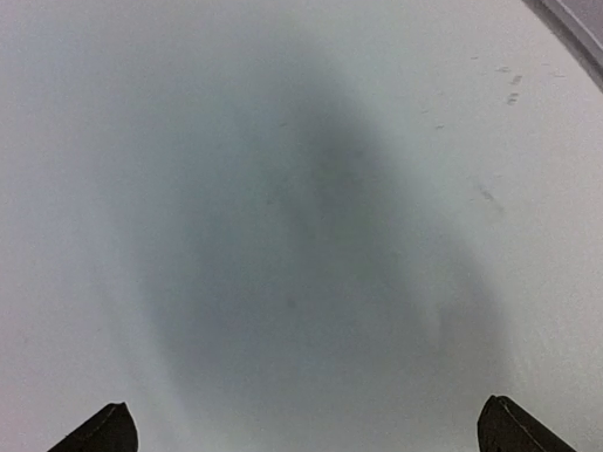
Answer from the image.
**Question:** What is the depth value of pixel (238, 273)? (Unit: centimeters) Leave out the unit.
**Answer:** 18.5

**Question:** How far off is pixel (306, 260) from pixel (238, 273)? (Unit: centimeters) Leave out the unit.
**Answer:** 3.3

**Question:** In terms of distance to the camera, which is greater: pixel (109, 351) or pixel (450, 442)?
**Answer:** pixel (109, 351)

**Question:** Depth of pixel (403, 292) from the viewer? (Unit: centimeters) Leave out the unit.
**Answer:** 16.7

